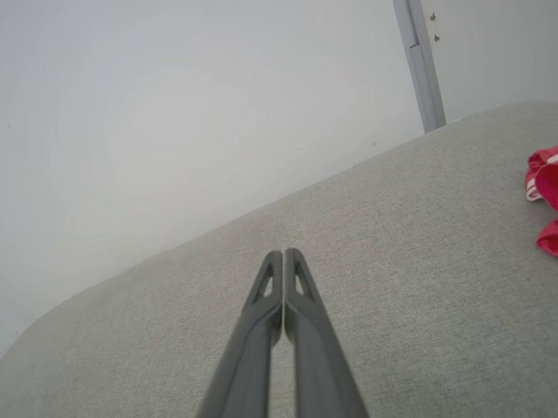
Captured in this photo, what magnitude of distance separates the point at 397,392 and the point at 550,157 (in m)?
0.22

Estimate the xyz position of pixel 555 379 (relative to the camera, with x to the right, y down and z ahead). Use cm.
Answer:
(14.9, 9.2, 14.6)

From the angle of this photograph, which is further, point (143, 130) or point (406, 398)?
point (143, 130)

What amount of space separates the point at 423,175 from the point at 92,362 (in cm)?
45.6

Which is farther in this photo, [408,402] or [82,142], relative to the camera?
[82,142]

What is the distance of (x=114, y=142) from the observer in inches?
22.93

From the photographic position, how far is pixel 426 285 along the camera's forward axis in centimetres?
22.1

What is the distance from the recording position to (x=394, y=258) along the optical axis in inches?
9.98

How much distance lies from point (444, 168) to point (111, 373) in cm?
43.8

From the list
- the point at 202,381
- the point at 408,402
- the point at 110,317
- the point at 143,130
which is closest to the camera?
the point at 408,402

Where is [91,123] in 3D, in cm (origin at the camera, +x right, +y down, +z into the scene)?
(-37.4, -17.0, 56.1)

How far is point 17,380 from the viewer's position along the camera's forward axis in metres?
0.41

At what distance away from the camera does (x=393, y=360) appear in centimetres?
19.2

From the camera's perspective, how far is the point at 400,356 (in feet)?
0.63

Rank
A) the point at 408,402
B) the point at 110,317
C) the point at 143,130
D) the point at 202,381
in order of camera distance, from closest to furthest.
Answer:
the point at 408,402, the point at 202,381, the point at 110,317, the point at 143,130

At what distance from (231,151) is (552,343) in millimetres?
558

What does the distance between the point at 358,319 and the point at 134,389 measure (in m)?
0.23

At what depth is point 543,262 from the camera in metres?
0.20

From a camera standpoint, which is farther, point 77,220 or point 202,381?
point 77,220

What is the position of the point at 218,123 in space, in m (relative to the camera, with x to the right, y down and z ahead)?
(-0.122, -0.173, 0.583)

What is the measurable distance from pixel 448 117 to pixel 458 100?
0.120 feet

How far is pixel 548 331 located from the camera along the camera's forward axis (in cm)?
16.3

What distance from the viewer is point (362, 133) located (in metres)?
0.61
